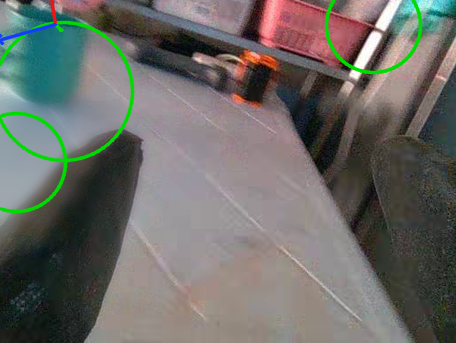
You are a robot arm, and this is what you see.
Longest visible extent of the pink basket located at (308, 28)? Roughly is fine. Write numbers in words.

Twenty-six centimetres

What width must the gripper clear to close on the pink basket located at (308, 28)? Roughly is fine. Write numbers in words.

Twelve centimetres

